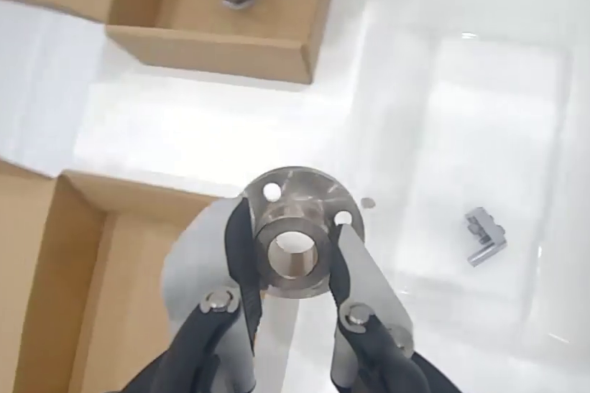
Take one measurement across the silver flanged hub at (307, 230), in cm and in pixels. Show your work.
Actual size ≈ 5.3 cm
Opposite edges: (296, 166), (319, 294)
Size in pixels = sqrt((319 - 296)^2 + (294 - 166)^2) = 130 px
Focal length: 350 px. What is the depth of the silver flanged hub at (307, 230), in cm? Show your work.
Distance = focal length * actual size / size in pixels = 350 * 5.3 / 130 = 14.3 cm
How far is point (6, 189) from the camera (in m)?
0.372
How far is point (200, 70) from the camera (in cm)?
38.0
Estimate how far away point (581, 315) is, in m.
0.289
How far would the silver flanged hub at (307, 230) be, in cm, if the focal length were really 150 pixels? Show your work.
Distance = focal length * actual size / size in pixels = 150 * 5.3 / 130 = 6.1 cm
